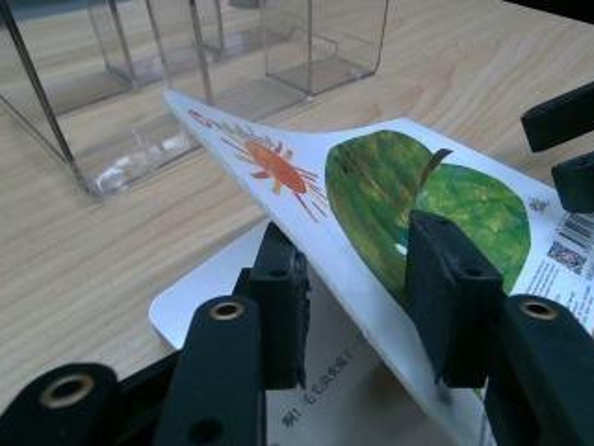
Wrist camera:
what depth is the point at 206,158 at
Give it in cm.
About 24.5 centimetres.

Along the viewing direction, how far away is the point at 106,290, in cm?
Roughly 17.7 centimetres.

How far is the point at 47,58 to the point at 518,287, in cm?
38.6 centimetres

